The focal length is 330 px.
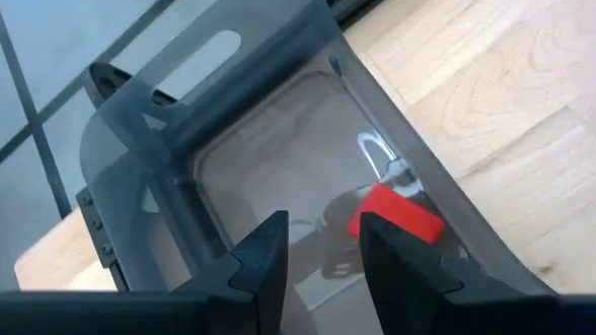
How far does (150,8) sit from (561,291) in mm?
1651

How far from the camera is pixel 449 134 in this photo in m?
0.183

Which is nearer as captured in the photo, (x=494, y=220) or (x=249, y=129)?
(x=494, y=220)

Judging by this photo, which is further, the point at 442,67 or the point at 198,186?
the point at 198,186

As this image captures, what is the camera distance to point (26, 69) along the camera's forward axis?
1618 mm

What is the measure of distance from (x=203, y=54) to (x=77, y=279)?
0.702 ft

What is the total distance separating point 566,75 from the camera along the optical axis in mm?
170

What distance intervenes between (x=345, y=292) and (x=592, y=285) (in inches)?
4.66

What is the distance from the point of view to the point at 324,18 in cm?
15.2

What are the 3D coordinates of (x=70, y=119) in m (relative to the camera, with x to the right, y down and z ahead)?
(-1.029, -0.217, 1.467)

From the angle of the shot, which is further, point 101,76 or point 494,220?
point 101,76

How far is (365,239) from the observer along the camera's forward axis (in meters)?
0.100

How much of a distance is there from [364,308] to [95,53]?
1.721m

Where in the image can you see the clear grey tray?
[273, 160]

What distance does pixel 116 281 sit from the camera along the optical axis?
8.73 inches

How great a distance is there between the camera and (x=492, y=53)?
18.2cm

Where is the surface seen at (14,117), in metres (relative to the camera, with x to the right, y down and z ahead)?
(-1.397, -0.247, 1.593)

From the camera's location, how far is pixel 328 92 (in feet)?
0.684
